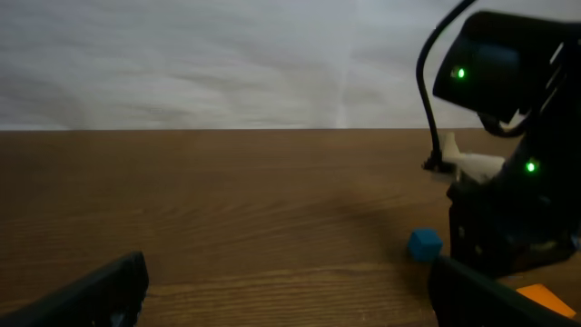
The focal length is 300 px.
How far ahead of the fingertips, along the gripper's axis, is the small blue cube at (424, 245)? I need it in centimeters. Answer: Around 19.4 cm to go.
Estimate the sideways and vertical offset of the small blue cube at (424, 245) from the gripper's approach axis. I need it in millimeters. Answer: Shift 146 mm right and 156 mm down.
